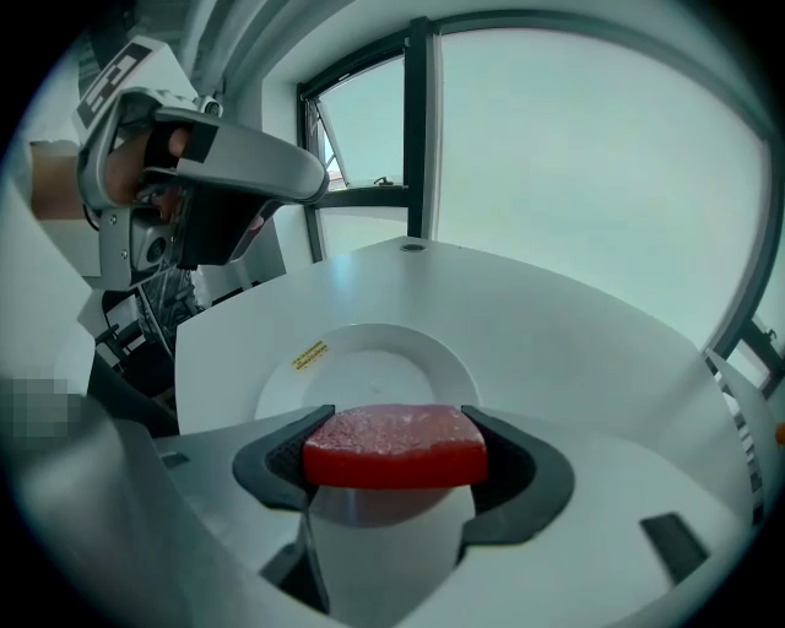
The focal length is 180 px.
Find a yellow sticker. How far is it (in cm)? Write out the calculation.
Location: (320, 347)
Endpoints: (295, 367), (324, 344)
Apparent span = sqrt((324 - 295)^2 + (367 - 344)^2) = 37 px
Actual span: about 3.2 cm
Depth = focal length * actual span / apparent span = 180 * 3.2 / 37 = 15.6 cm
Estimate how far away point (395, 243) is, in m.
0.487
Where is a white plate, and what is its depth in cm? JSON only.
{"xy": [372, 363], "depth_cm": 15.3}
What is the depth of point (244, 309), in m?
0.223
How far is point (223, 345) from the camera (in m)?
0.164
